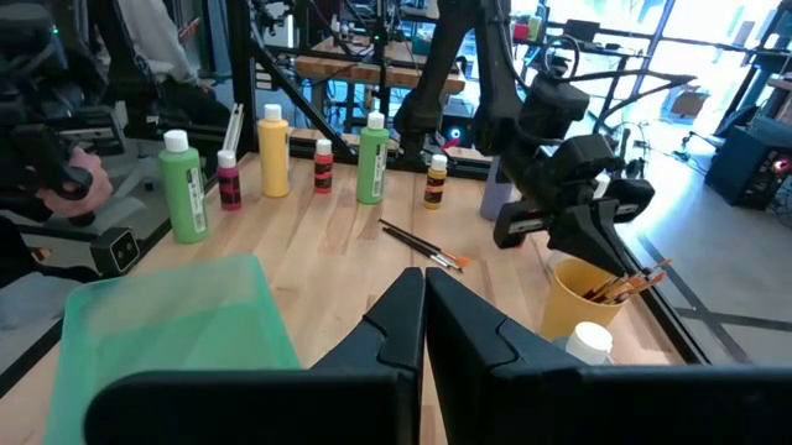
[request] Tell me how wide the green bottle at column 180, row 160 is. (Unit: centimetres)
[reply] 4.6
[request] closer one? the green bottle at column 180, row 160 / the yellow bottle at column 274, row 127
[reply] green bottle
[request] the depth at the yellow cup in centimetres?
[reply] 47.7
[request] What is the true length of the green bottle at column 180, row 160, not its size in pixels in centimetres?
[reply] 16.3
